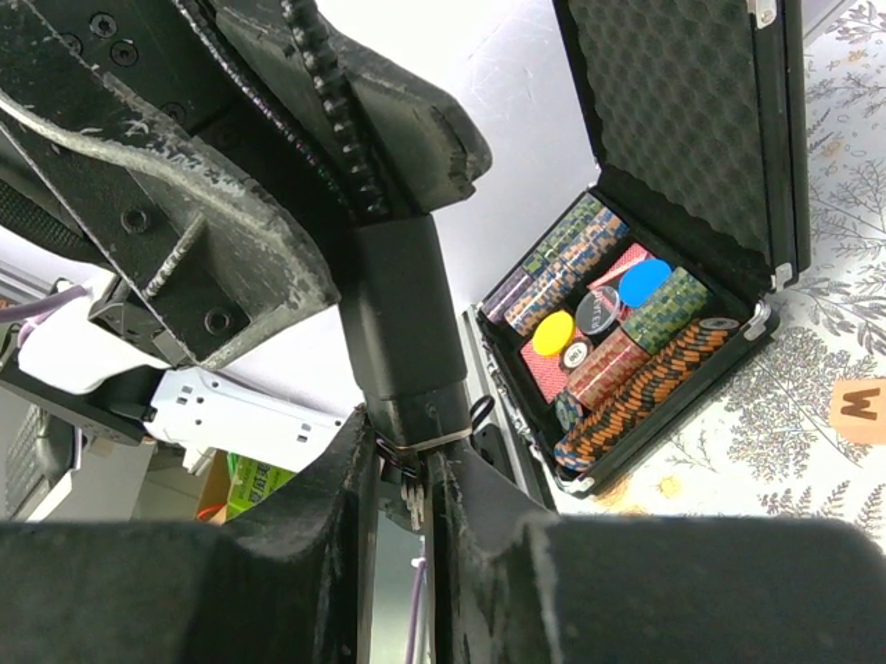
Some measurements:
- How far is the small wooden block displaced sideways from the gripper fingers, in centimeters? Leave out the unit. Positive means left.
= -26.7
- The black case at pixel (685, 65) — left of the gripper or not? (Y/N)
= N
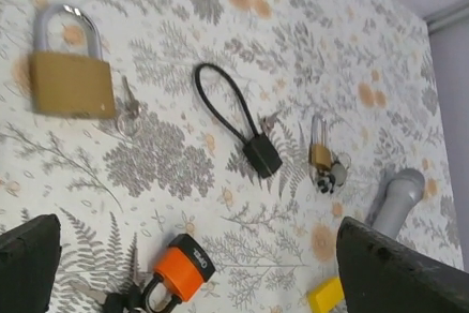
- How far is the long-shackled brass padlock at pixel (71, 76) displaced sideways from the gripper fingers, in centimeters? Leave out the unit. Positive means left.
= +10.4
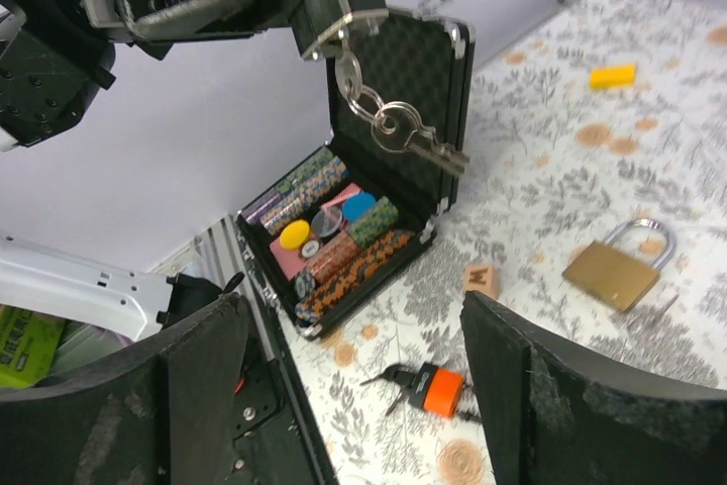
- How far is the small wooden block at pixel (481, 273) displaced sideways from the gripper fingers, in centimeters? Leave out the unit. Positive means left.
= -13.2
